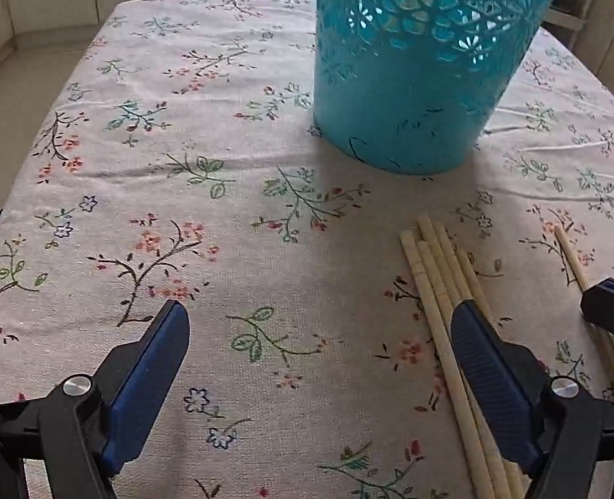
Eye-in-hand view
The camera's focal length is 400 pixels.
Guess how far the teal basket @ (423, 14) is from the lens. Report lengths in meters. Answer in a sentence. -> Along the camera's viewing axis, the teal basket @ (423, 14) is 0.126 m out.
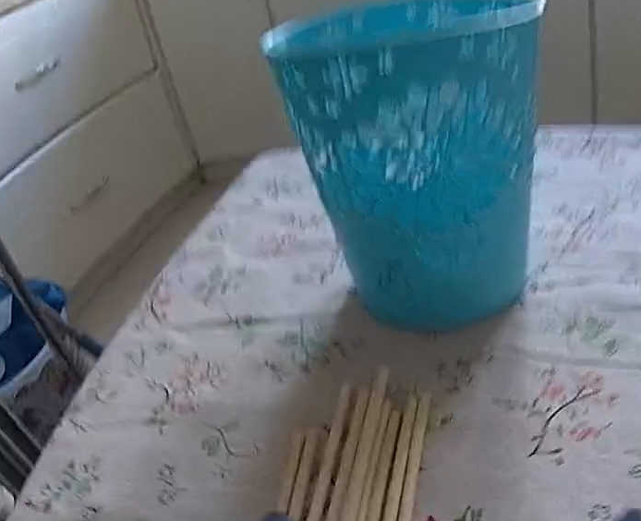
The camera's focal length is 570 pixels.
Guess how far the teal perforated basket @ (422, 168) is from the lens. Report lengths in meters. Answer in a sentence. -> Along the camera's viewing axis, the teal perforated basket @ (422, 168) is 0.230 m out.
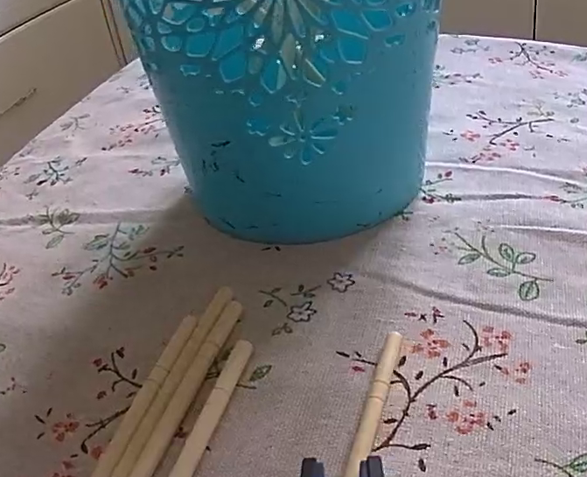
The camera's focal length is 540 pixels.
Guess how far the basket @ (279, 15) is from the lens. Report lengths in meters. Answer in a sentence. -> Along the camera's viewing axis, the basket @ (279, 15) is 0.146 m out.
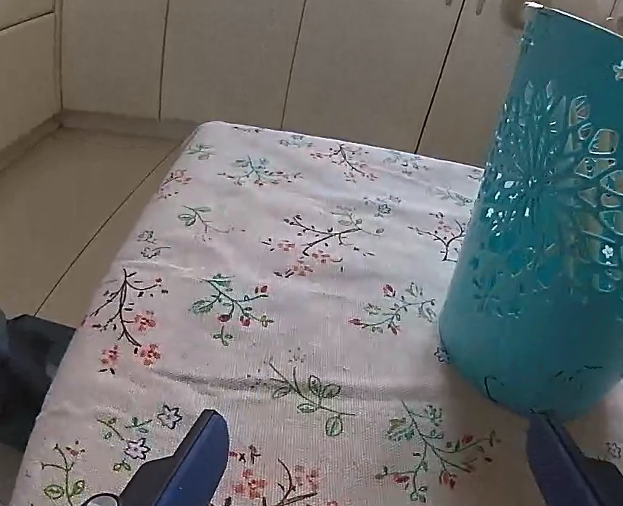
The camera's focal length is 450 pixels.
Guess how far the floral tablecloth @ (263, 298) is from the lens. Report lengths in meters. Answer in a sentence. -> Along the camera's viewing axis, the floral tablecloth @ (263, 298) is 0.212 m out.
